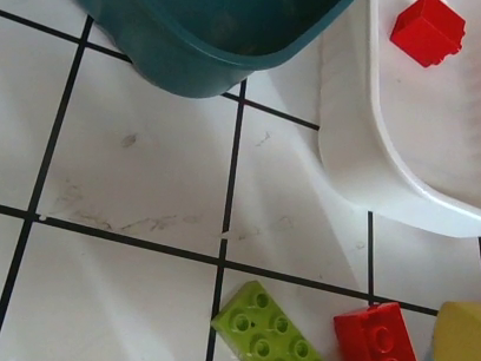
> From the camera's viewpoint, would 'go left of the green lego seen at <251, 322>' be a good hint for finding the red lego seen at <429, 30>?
no
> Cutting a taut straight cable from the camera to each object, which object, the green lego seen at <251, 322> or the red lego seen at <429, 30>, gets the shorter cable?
the green lego
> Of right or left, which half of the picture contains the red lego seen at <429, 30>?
right
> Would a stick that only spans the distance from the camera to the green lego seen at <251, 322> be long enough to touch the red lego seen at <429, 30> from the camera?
no
